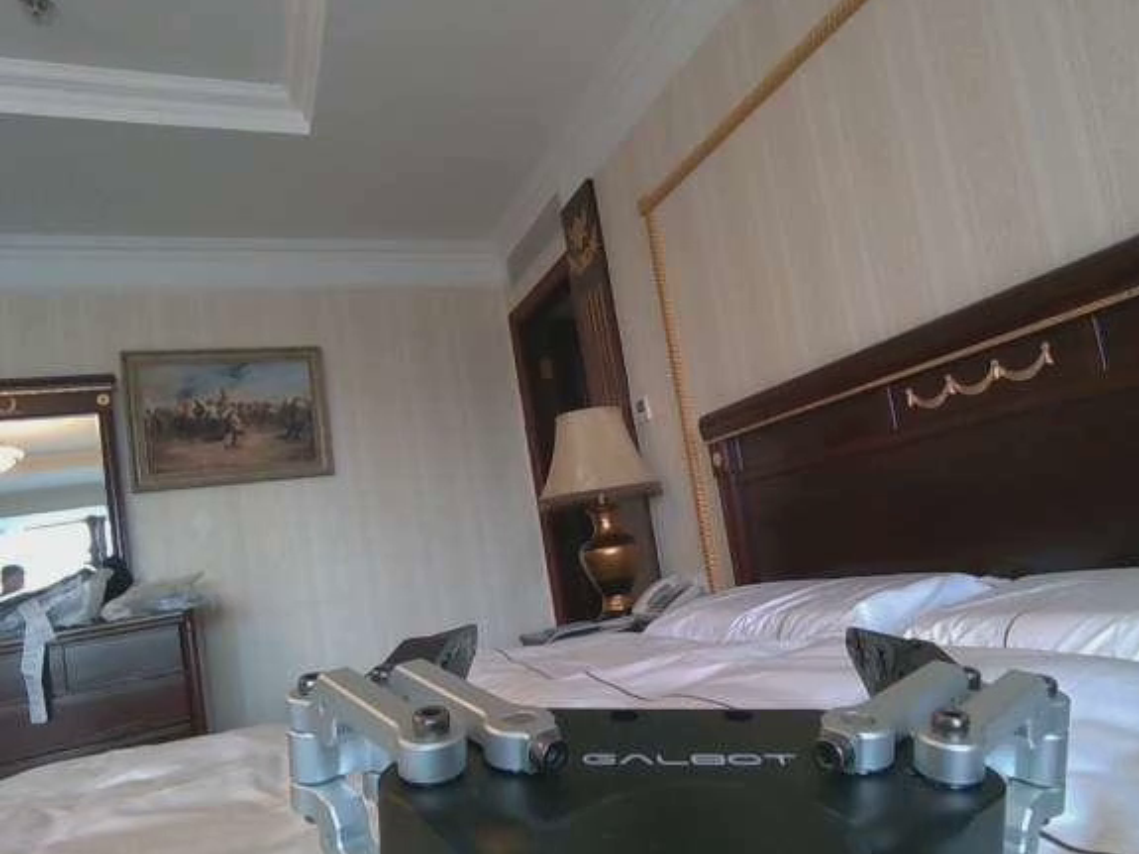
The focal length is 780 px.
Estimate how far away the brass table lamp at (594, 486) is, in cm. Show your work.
Real span ~ 59.9 cm
Edge pixels: (560, 417), (637, 570)
Span in pixels = sqrt((637 - 560)**2 + (570 - 417)**2) = 171 px
Depth = focal length * real span / span in pixels = 780 * 59.9 / 171 = 273.2 cm
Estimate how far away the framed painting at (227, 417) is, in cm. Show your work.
Real span ~ 61.6 cm
Edge pixels: (222, 349), (233, 483)
Span in pixels = sqrt((233 - 222)**2 + (483 - 349)**2) = 134 px
Depth = focal length * real span / span in pixels = 780 * 61.6 / 134 = 358.6 cm
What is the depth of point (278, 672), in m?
3.39
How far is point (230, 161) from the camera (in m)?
2.92
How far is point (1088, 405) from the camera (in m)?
1.32
